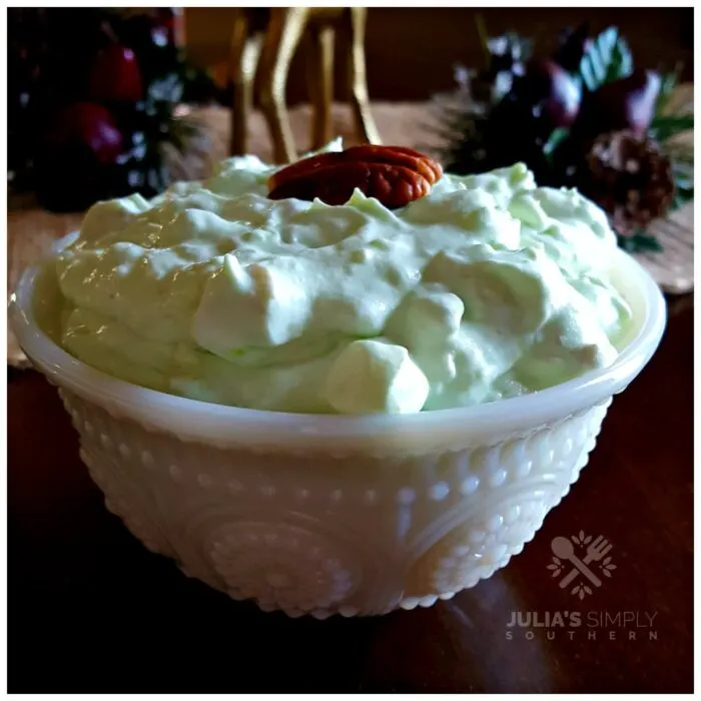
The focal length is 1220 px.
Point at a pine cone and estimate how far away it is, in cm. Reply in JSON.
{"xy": [628, 180], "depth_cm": 36.0}
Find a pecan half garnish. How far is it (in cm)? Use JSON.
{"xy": [359, 173], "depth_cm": 25.4}
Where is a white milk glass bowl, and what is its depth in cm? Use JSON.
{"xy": [335, 475], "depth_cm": 22.0}
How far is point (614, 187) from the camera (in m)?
0.36
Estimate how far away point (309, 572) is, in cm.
23.5
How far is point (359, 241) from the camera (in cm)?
23.3
